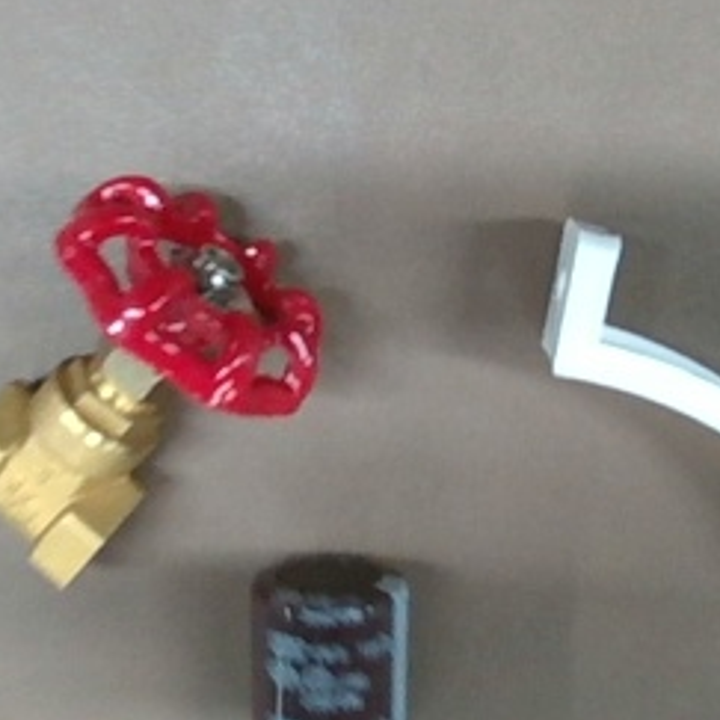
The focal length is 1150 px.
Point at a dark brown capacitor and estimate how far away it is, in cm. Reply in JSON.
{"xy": [333, 691], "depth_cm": 20.5}
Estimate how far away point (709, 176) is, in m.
0.22
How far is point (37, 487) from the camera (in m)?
0.21
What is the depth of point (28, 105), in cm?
22.3
